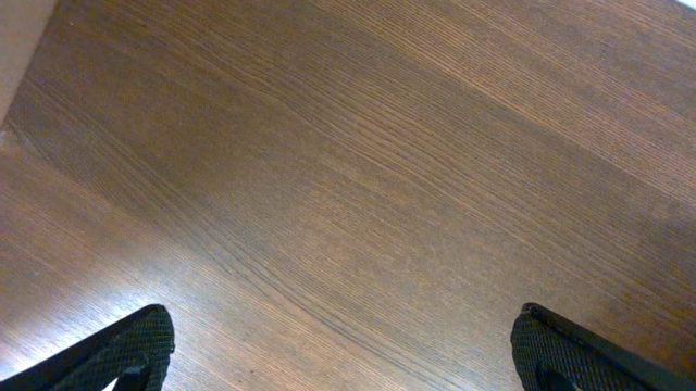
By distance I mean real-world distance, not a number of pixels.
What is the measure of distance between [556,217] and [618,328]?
117 mm

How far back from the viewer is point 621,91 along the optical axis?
12.50 inches

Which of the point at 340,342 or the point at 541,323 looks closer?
the point at 541,323

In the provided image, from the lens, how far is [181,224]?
14.34 inches

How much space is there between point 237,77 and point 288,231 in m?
0.16

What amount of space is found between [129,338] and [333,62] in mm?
314

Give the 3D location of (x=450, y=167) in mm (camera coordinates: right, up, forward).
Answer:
(96, 27, 335)

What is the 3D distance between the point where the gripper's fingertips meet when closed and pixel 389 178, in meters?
0.25

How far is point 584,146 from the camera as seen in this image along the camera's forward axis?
0.32 metres

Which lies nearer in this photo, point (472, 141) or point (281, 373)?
point (472, 141)

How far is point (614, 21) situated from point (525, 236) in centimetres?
21.1

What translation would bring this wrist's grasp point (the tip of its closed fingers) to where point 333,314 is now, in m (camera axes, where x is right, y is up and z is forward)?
(-0.015, -0.083, 0.255)

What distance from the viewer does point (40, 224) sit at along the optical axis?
1.249 feet

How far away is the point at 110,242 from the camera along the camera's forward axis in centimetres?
37.3

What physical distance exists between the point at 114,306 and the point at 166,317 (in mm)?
358

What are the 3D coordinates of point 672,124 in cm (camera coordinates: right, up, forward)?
(29.0, 6.5, 31.4)

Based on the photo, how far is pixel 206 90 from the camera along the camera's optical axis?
358mm

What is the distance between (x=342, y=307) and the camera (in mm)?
349

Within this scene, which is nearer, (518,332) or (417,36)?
(518,332)

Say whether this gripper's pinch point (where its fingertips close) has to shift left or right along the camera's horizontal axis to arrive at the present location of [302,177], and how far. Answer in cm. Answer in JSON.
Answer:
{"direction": "left", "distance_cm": 4.5}

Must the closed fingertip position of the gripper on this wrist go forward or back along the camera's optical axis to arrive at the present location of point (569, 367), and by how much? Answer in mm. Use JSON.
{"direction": "back", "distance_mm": 23}

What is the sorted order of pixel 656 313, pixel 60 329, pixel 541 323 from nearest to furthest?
pixel 541 323 → pixel 656 313 → pixel 60 329

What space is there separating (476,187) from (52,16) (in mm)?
476

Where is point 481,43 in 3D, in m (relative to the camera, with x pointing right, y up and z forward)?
(0.123, 0.143, 0.329)

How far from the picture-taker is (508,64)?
0.33 m

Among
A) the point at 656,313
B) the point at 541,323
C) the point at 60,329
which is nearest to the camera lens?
the point at 541,323

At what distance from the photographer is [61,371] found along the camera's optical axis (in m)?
0.06
